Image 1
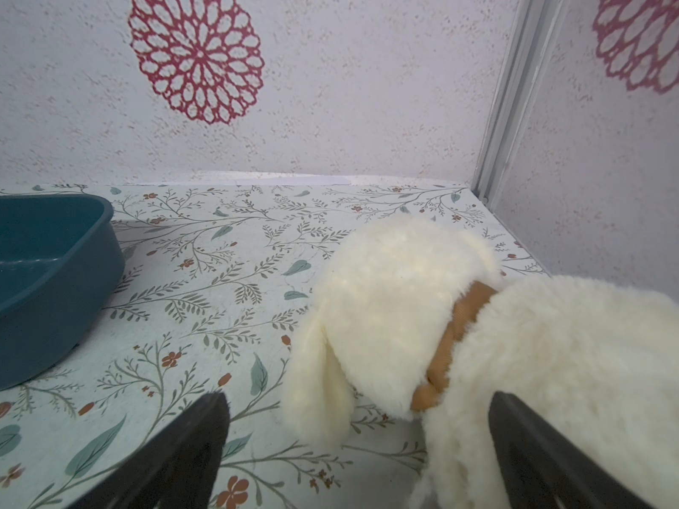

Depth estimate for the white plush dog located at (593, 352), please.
Around 0.103 m
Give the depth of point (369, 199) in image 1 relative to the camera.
Around 0.440 m
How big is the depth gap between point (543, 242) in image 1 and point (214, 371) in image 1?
Around 0.173 m
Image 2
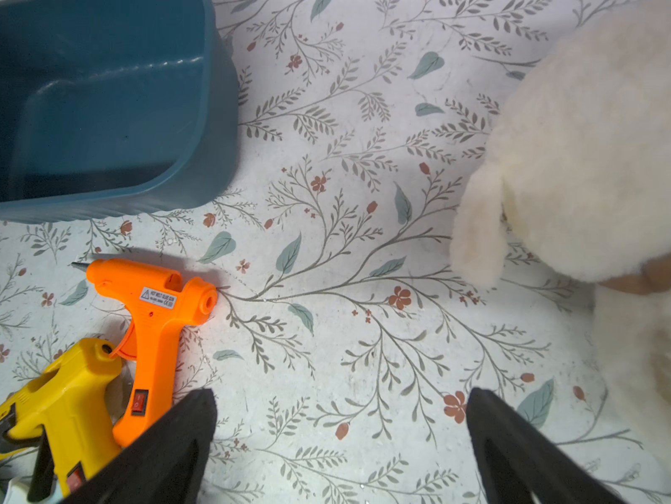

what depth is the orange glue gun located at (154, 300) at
Around 0.211 m
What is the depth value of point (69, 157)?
Around 0.269 m
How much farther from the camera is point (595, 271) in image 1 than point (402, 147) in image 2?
0.087 m
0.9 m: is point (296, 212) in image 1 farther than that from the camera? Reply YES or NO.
NO
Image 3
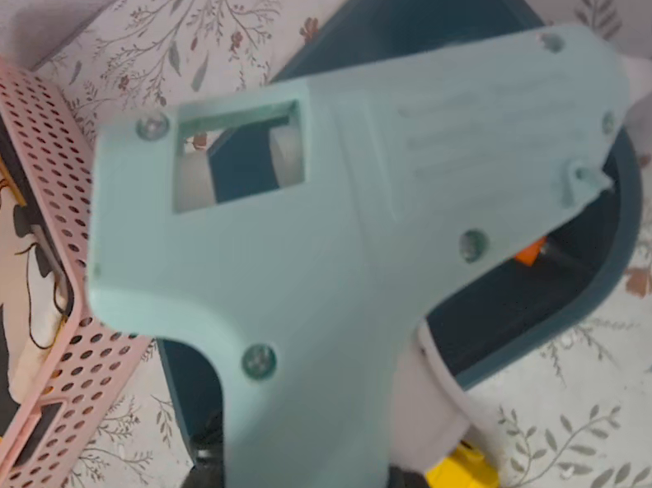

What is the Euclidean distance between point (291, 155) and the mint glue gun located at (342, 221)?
Around 0.014 m
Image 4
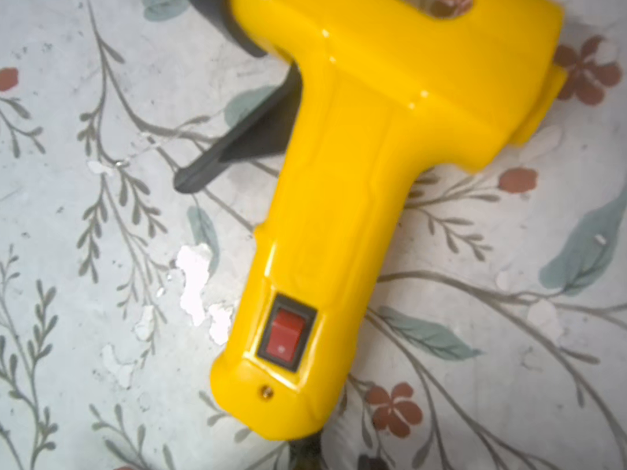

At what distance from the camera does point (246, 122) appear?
Around 0.102 m
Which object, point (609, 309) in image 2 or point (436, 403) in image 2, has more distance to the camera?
Point (436, 403) in image 2
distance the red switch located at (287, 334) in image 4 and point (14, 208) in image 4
Around 0.118 m
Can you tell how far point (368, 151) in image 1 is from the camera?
Around 0.489 m
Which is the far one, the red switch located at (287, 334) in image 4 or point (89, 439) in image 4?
Point (89, 439) in image 4
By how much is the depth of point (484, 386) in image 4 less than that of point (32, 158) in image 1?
0.370 m
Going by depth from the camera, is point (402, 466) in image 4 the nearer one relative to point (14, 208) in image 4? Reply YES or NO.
YES
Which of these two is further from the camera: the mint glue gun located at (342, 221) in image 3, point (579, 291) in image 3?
Point (579, 291) in image 3
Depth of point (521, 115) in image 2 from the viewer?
Around 0.139 m
